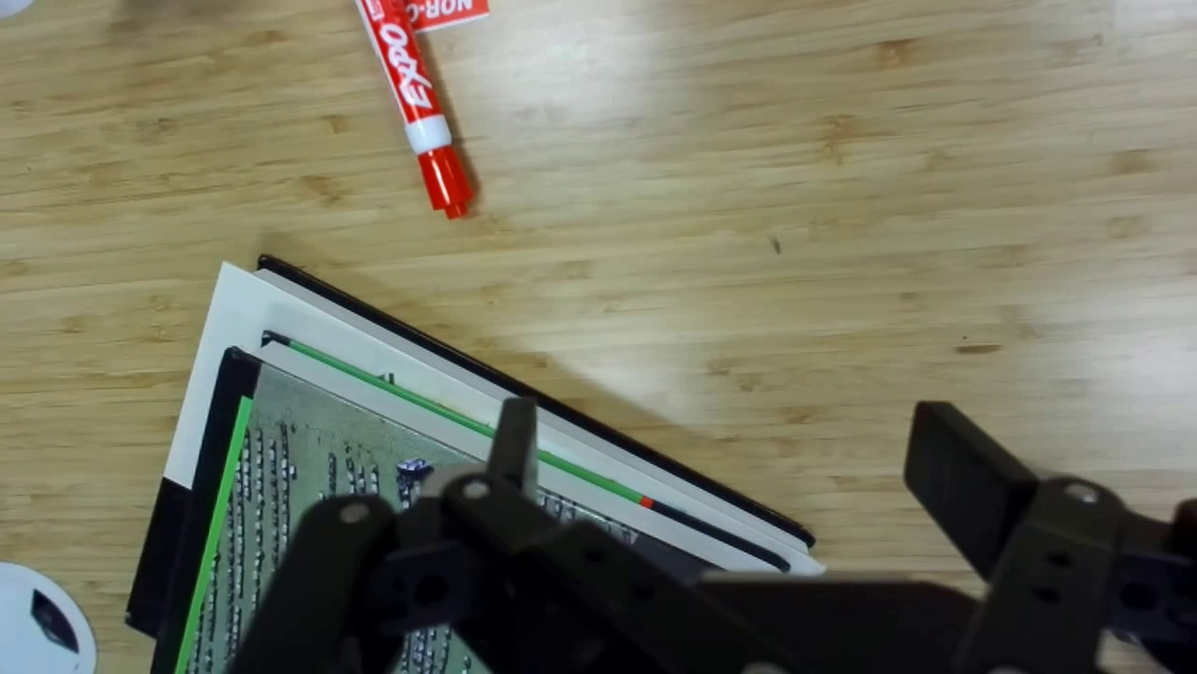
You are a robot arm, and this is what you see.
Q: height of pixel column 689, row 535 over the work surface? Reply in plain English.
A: Its height is 3.5 cm.
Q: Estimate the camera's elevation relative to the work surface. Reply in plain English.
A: The camera is at 29.2 cm.
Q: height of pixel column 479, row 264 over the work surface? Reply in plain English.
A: It's 0.0 cm up.
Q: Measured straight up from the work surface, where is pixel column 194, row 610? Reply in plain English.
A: Its height is 4.8 cm.
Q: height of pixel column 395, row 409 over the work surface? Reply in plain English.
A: It's 4.5 cm up.
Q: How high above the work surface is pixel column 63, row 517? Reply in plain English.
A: Its height is 0.0 cm.
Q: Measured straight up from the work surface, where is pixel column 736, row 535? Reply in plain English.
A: It's 2.3 cm up.
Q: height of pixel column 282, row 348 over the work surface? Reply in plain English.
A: It's 4.1 cm up.
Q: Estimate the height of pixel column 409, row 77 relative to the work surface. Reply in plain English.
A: Its height is 1.6 cm.
